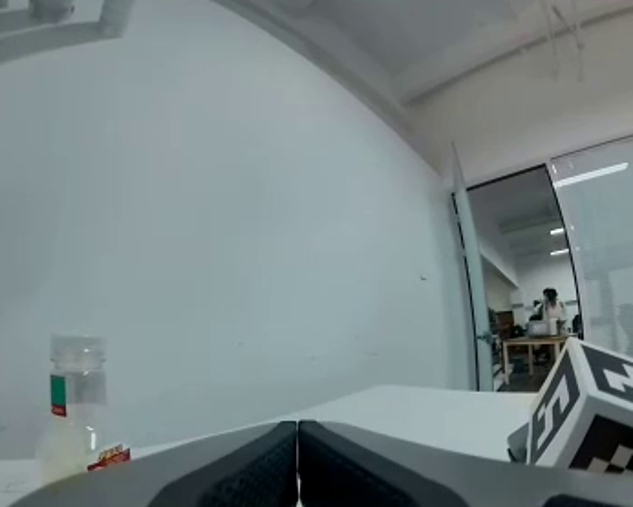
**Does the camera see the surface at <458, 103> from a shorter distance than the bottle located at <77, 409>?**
No

